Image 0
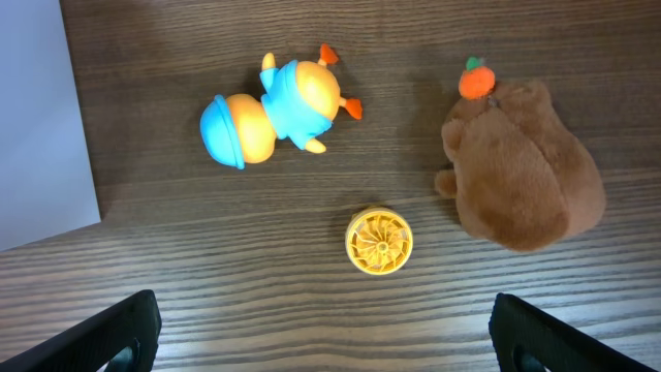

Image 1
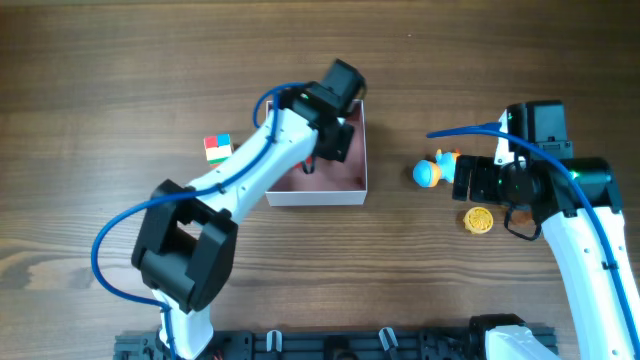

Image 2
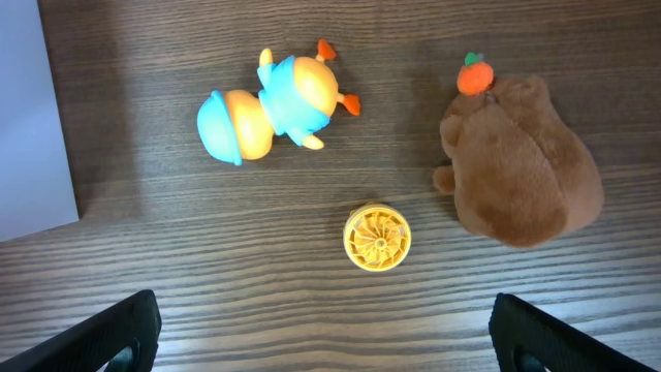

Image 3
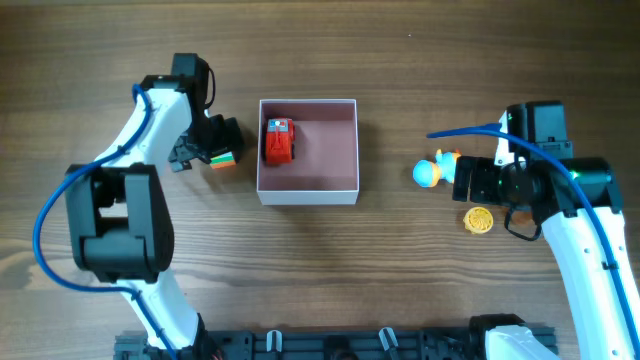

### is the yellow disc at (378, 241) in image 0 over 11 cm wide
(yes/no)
no

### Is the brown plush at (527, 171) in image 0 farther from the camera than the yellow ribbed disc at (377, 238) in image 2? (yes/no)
no

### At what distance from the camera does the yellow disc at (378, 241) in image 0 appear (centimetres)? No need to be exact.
25

